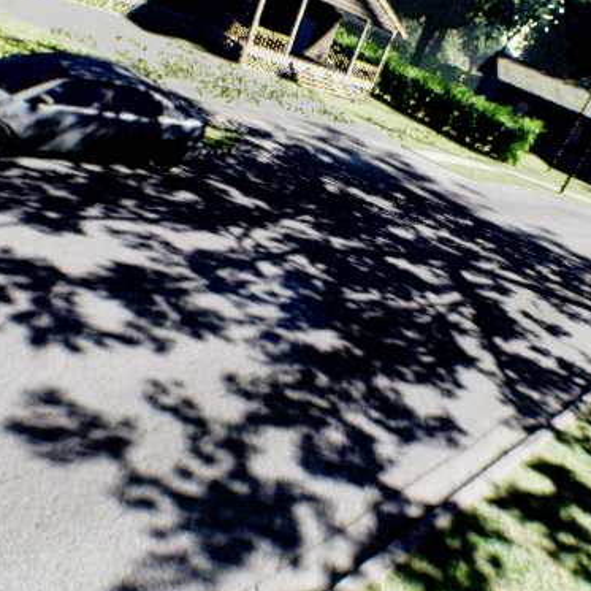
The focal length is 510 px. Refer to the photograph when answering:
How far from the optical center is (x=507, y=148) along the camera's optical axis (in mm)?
28770

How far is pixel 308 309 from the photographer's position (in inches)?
308

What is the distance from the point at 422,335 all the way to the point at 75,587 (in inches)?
233

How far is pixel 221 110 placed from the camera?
15.9 meters

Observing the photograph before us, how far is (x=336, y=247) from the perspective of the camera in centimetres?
1005

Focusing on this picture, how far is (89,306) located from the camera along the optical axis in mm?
6189

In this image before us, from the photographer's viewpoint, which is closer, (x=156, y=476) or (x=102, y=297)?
(x=156, y=476)

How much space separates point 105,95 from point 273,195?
4012 mm

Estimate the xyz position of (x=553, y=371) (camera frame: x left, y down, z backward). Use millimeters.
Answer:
(-4578, 1283, -9017)

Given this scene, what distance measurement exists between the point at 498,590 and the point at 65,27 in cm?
2073

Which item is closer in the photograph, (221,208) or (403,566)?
(403,566)

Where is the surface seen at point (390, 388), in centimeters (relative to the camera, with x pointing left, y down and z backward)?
(-128, 118, -695)

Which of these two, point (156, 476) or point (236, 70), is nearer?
point (156, 476)

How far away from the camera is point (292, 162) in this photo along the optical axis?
45.2 feet

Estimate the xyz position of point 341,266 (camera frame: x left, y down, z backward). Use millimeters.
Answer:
(-875, -586, -9425)

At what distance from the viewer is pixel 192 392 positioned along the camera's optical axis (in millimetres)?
5686

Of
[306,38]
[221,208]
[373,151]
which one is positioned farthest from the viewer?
[306,38]

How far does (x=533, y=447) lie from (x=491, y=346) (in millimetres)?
2453

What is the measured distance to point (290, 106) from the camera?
2026 centimetres

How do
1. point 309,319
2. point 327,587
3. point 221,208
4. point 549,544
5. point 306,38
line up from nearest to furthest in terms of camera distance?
point 327,587 → point 549,544 → point 309,319 → point 221,208 → point 306,38

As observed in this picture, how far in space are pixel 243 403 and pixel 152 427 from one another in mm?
1022

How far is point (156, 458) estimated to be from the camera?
4906 mm

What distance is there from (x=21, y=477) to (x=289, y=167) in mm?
10391
